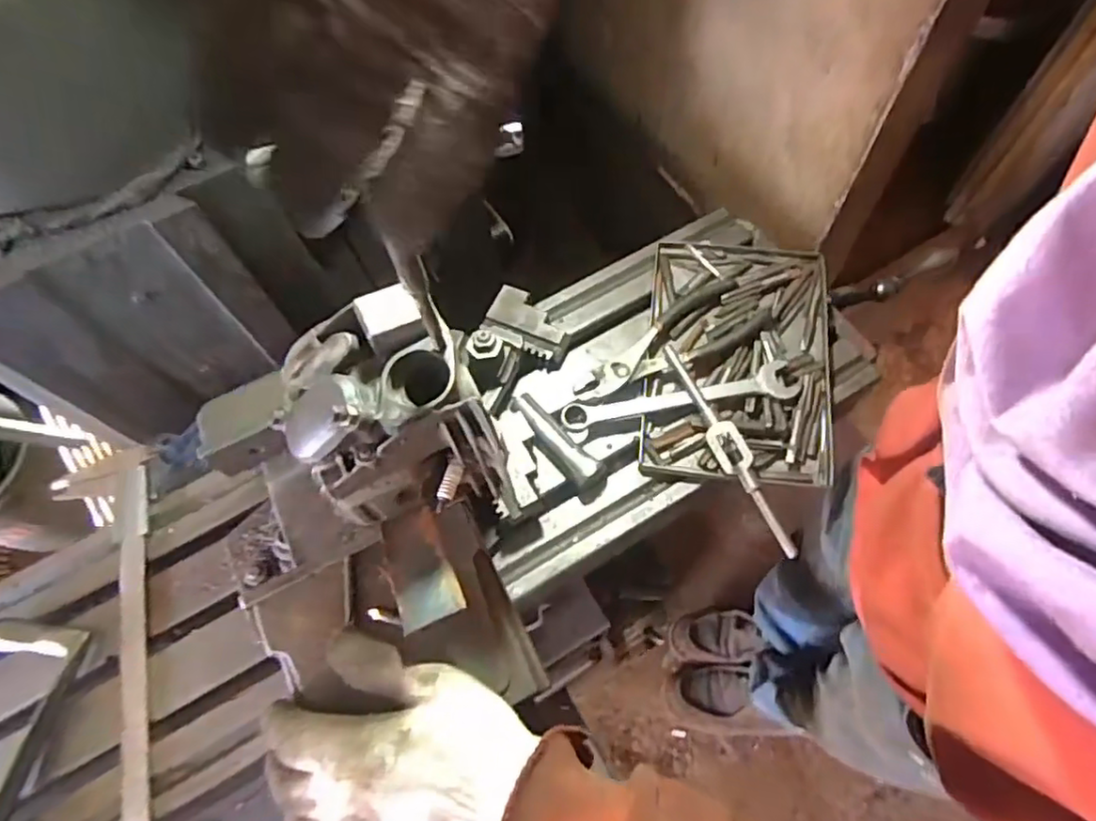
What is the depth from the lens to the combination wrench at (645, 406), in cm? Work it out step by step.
Edges: (560, 416), (800, 380)
True size parallel to the image plane: about 21.8 cm
Apparent size = sqrt((800 - 560)^2 + (416 - 380)^2) = 243 px
Focal length: about 630 px
Distance from the camera = focal length * true size / apparent size = 630 * 21.8 / 243 = 56.5 cm
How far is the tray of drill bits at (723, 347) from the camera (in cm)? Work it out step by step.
Edges: (723, 245), (723, 479)
True size parallel to the image plane: about 21.8 cm
Apparent size = 479 - 245 = 234 px
Distance from the camera = focal length * true size / apparent size = 630 * 21.8 / 234 = 58.7 cm
